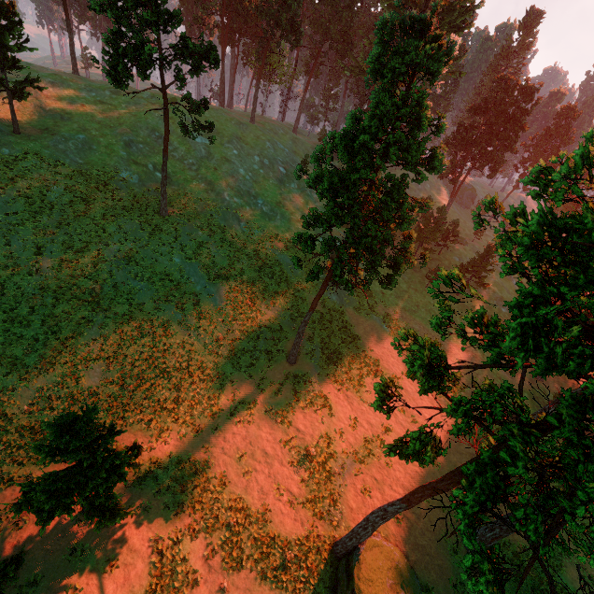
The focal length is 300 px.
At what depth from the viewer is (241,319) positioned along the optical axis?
94.1 feet

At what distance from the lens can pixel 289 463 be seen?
21403 millimetres

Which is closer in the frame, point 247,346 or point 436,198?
point 247,346

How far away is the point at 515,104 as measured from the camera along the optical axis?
46.0 metres

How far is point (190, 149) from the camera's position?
40283 mm

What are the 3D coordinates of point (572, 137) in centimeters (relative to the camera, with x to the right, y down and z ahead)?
(5152, -2982, 5602)

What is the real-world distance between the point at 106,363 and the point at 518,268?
2511 cm

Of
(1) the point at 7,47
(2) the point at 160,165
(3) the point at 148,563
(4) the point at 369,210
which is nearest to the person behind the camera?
(3) the point at 148,563

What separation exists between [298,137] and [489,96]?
32278mm

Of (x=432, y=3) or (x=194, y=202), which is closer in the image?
(x=432, y=3)

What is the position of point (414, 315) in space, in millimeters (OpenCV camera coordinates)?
(14979, 2339, 38222)

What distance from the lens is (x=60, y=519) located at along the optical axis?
15.5 m

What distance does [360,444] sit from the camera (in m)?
24.0

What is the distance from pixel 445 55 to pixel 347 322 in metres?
24.8

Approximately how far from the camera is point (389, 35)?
12.9 m

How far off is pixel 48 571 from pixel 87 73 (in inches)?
4192

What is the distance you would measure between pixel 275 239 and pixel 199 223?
9.46 metres

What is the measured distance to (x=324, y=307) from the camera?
111ft

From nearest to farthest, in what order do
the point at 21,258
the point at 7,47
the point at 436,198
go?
the point at 21,258, the point at 7,47, the point at 436,198

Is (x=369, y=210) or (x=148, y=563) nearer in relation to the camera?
(x=148, y=563)

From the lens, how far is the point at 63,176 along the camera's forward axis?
95.9 ft

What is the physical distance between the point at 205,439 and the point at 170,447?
7.62ft

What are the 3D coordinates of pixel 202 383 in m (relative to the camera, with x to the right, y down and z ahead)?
(-7.55, 6.89, 23.79)
